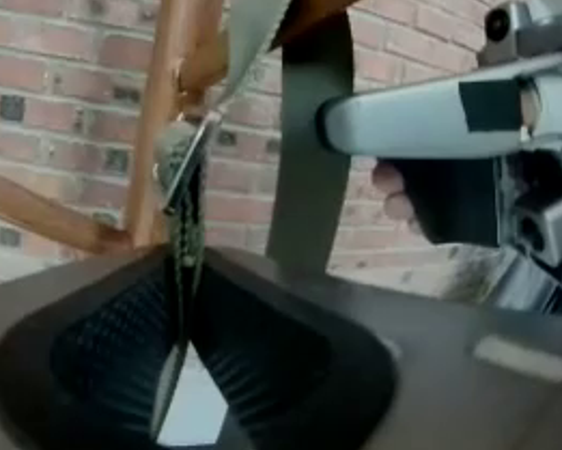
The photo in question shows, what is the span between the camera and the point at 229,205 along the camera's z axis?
1.935 ft

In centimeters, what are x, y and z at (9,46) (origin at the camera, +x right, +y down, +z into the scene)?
(-37.9, -22.5, 30.0)

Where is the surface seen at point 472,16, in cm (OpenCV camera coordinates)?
(45.8, -40.8, 60.7)

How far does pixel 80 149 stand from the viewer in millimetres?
427

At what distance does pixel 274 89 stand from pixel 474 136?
0.439 meters

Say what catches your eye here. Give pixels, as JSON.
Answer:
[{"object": "strap", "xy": [184, 188]}]

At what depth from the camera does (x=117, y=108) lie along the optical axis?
1.366 ft

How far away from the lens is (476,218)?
16.6cm

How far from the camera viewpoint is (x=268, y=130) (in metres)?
0.540

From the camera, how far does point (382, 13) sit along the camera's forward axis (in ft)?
1.679

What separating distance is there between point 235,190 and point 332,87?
18.01 inches

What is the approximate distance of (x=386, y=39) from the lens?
0.542 metres

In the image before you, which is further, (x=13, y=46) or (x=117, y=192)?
(x=117, y=192)

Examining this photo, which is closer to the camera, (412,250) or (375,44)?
(375,44)

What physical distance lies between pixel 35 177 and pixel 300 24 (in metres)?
0.508

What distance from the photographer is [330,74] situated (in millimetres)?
129

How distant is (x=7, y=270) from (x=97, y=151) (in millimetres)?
304
